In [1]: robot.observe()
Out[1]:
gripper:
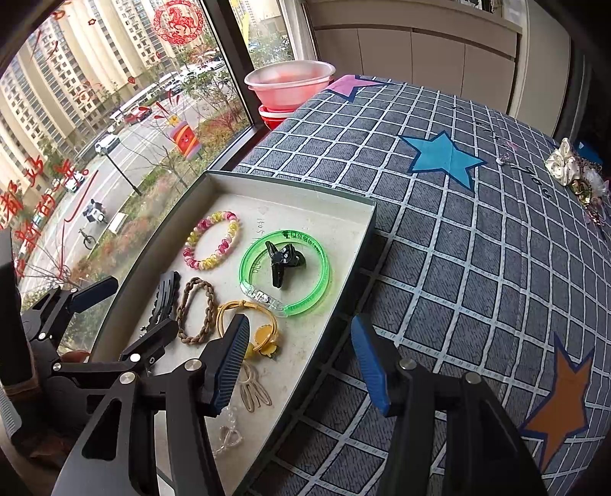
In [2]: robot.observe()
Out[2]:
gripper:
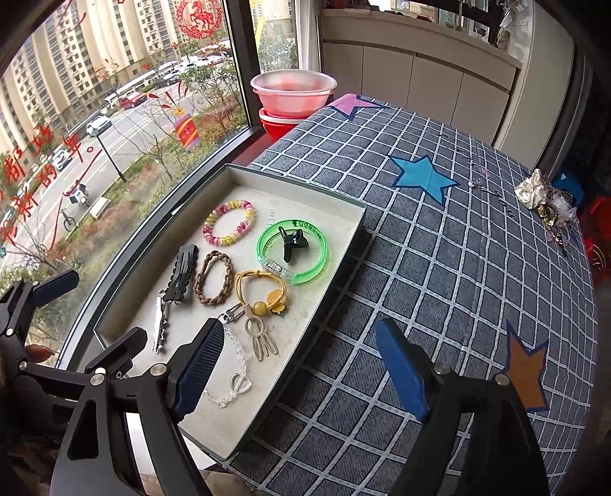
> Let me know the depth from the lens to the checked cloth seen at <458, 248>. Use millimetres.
approx. 254 mm
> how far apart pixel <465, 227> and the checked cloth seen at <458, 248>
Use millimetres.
approx. 44 mm
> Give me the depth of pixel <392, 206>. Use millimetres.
approx. 294 mm
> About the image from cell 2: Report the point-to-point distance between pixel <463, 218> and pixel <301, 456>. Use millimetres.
approx. 358 mm
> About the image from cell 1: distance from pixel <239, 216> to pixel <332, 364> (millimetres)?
approx. 179 mm
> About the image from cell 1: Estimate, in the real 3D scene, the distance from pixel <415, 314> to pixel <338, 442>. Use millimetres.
approx. 115 mm
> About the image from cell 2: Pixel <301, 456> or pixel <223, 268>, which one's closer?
pixel <301, 456>
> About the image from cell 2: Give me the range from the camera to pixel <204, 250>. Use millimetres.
approx. 271 mm
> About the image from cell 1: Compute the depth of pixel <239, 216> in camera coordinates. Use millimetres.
approx. 251 mm
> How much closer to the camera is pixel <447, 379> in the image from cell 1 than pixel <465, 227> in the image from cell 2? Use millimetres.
202 mm
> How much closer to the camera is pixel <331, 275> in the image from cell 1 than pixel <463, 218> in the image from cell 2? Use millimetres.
82 mm
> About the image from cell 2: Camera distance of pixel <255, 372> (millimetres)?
approx. 199 mm
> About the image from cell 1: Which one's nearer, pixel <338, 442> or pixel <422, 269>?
pixel <338, 442>
